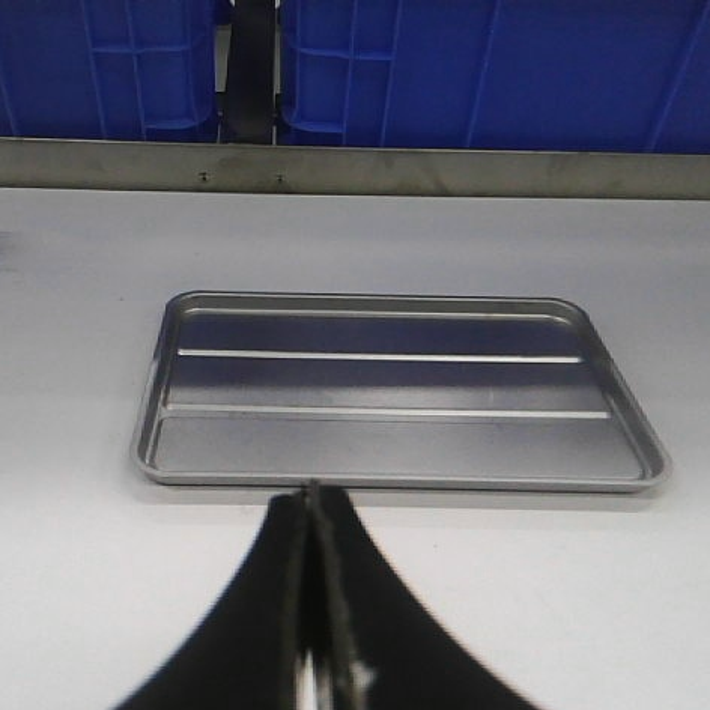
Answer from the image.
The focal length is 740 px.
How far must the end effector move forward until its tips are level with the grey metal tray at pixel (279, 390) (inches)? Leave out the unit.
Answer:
9.5
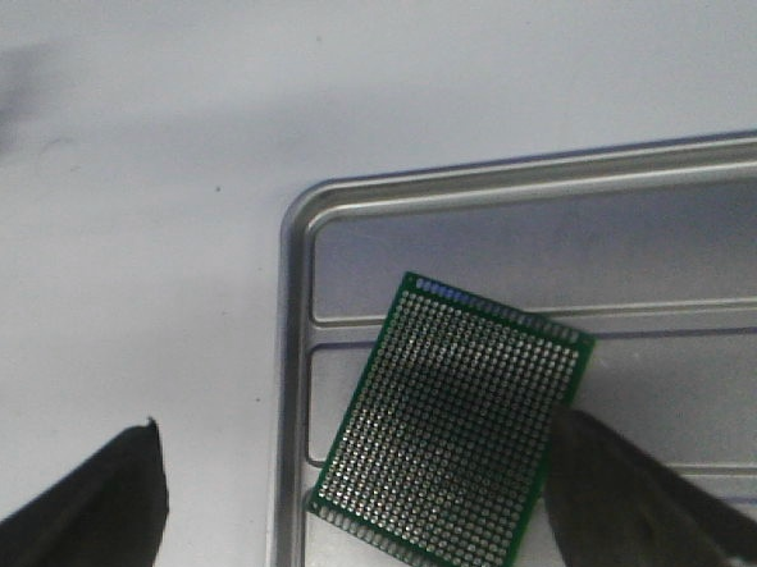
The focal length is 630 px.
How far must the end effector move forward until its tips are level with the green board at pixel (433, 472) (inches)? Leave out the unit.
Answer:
2.3
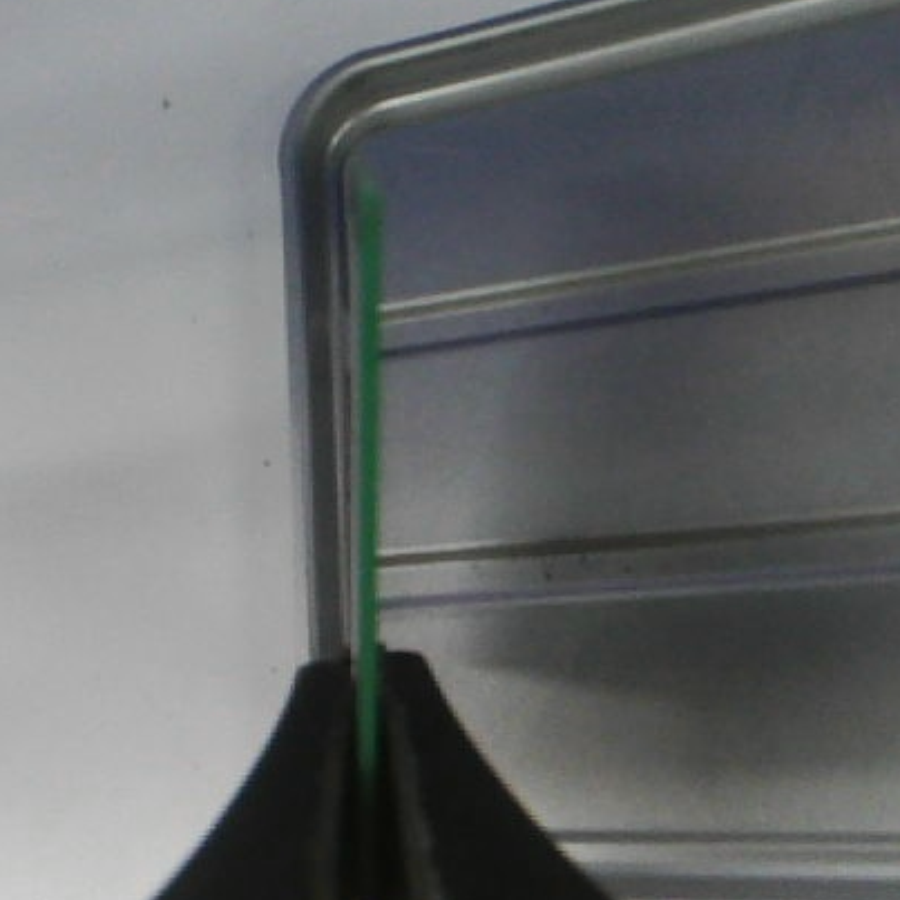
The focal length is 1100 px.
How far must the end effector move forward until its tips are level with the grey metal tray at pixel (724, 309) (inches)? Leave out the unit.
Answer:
3.2
